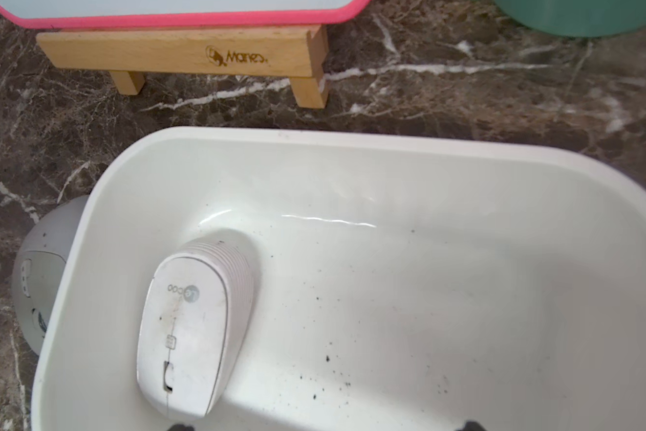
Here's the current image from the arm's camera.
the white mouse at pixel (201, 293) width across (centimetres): 5.9
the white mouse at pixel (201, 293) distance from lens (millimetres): 181
